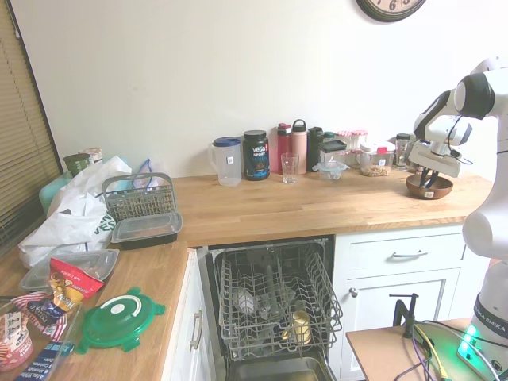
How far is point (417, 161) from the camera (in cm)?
128.6
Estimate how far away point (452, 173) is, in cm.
120.4
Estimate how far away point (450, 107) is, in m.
0.94
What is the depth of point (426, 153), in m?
1.26
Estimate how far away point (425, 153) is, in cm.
126.1
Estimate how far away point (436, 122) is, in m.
1.09
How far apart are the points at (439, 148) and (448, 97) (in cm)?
30.2
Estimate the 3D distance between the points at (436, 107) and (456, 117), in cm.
17.5
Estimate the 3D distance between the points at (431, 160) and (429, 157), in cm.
1.6
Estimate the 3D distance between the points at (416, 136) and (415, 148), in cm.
16.1
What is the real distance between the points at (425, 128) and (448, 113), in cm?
13.7
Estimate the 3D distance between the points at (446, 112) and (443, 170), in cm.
34.4
